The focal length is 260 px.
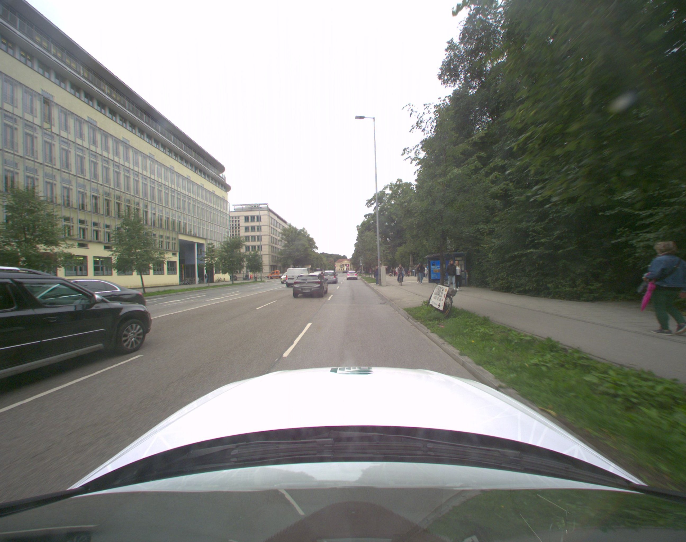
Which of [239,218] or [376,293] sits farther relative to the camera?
[239,218]

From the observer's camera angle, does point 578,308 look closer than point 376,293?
Yes

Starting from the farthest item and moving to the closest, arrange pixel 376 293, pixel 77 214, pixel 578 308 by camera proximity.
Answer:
1. pixel 77 214
2. pixel 376 293
3. pixel 578 308

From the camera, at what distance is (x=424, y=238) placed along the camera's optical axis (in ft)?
27.3

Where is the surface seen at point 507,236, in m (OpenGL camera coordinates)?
(7.51, 1.51, -12.05)

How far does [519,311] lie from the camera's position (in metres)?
7.35

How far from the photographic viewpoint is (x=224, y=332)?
6.40 metres

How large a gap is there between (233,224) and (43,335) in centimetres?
8334

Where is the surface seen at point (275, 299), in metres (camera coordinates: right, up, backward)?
(-3.91, -1.58, -13.83)

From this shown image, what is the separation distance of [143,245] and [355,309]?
20371mm

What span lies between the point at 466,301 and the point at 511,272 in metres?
4.54

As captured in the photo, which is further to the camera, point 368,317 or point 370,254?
point 370,254

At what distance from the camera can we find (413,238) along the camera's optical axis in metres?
8.03

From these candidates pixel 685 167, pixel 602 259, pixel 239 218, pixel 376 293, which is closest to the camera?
pixel 685 167

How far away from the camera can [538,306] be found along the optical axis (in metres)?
7.90

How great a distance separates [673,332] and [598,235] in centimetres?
707

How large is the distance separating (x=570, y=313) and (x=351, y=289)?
14.3m

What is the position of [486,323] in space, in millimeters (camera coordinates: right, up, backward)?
(3334, -1290, -6190)

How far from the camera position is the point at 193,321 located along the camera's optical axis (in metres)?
7.94

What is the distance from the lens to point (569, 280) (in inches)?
381

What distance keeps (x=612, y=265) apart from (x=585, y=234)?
1.31 m

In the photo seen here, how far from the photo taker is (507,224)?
11835 millimetres

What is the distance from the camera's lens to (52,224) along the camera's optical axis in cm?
1400
